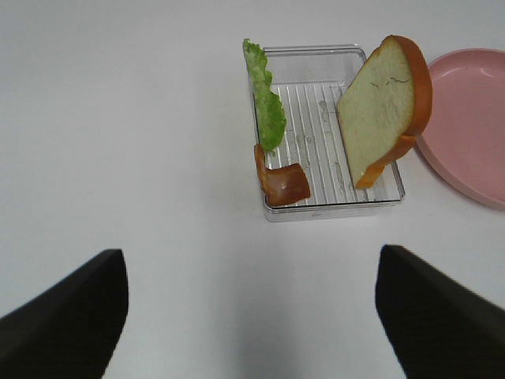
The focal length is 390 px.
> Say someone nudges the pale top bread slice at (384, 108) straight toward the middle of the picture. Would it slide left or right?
left
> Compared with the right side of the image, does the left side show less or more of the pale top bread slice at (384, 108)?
less
